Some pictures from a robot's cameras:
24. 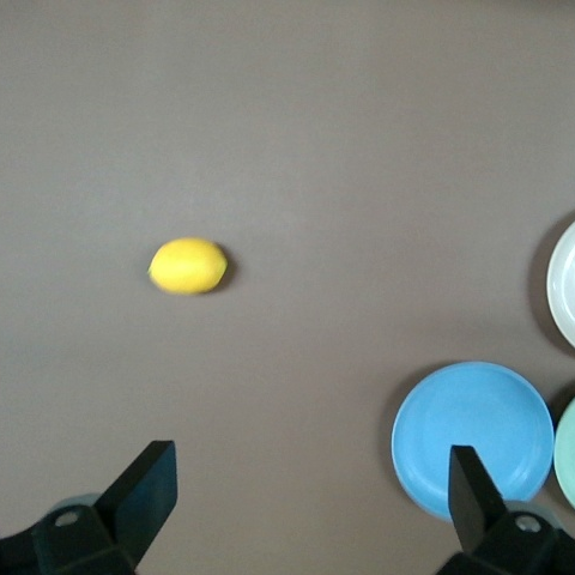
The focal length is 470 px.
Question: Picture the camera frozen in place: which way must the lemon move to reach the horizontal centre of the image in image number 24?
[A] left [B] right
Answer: [B] right

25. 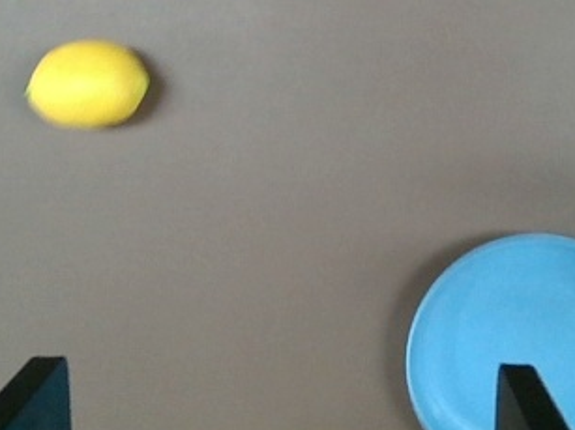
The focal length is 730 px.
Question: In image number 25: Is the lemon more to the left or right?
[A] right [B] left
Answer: [B] left

